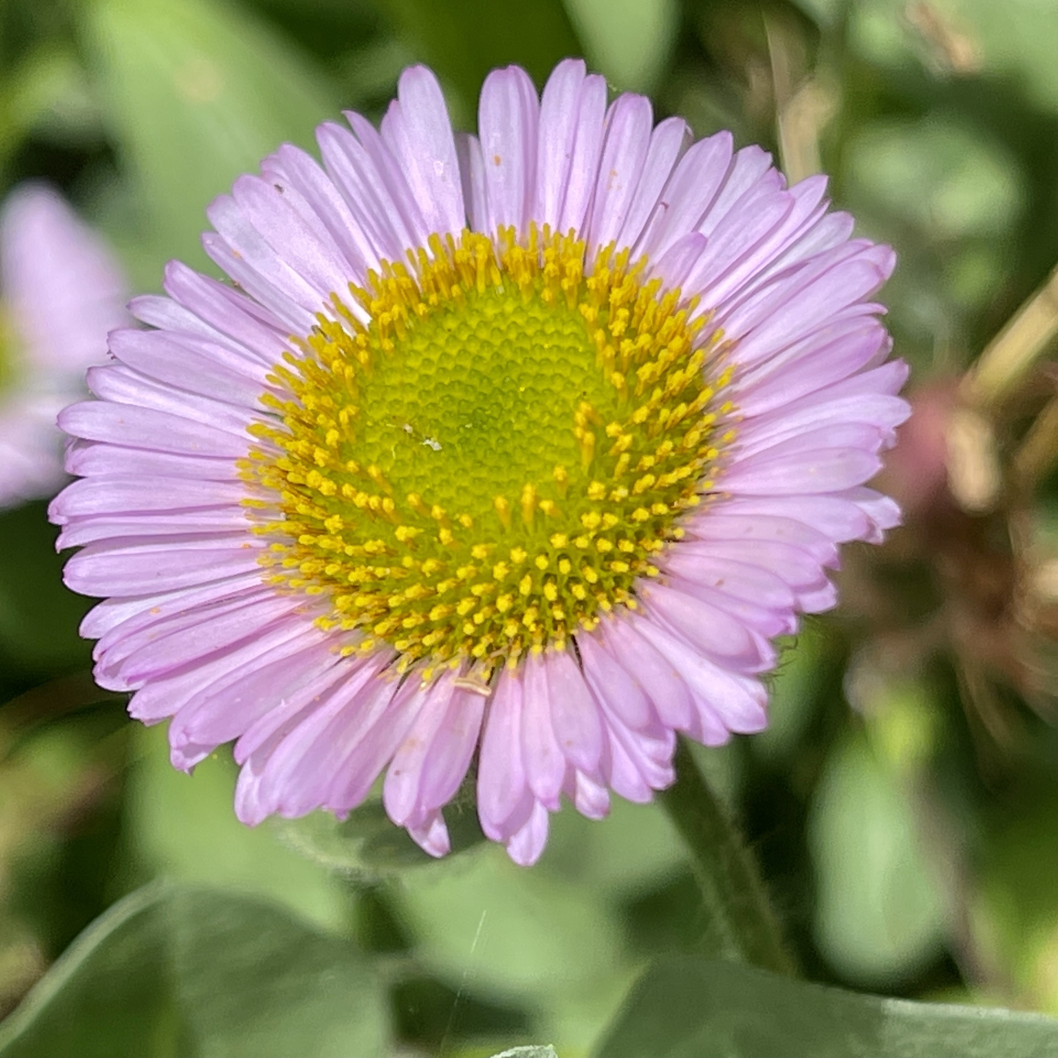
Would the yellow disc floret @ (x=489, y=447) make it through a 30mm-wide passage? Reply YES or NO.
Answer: YES
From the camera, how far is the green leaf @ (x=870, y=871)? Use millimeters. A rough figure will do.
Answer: 95mm
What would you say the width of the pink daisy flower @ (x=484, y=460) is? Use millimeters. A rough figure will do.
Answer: 34mm
